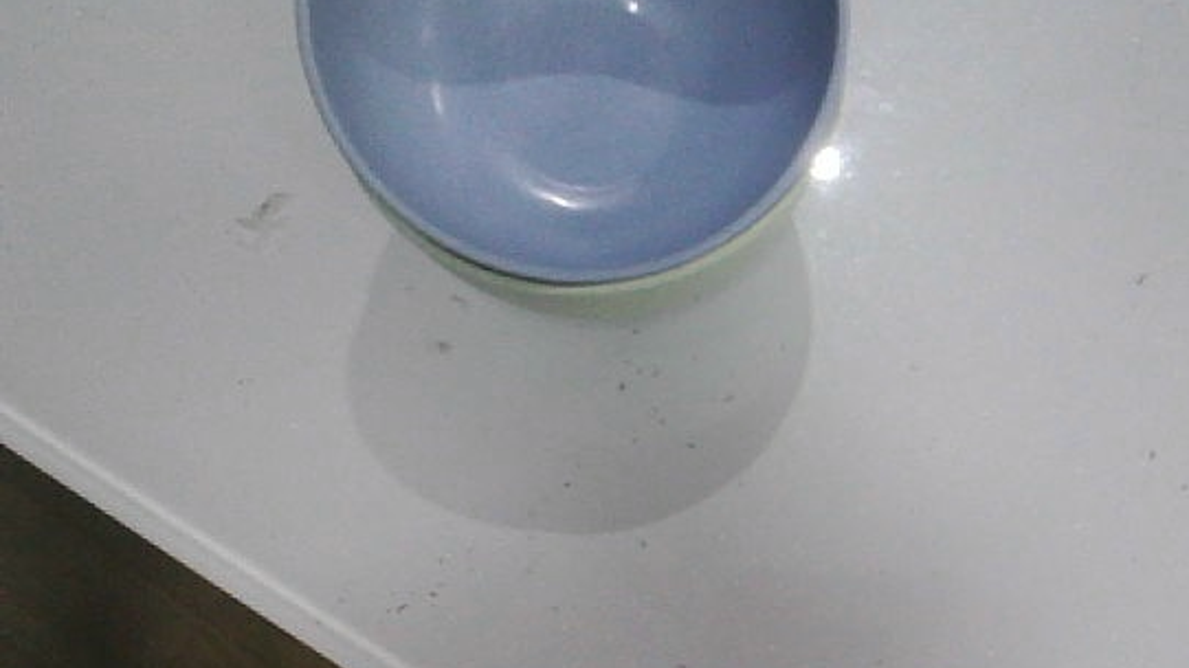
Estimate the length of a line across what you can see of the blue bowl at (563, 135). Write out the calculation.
True size ≈ 11.9 cm
Edges: (335, 137), (818, 137)
Size in pixels = 818 − 335 = 483 px
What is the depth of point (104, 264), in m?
0.338
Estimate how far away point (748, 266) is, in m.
0.333
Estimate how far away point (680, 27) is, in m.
0.329
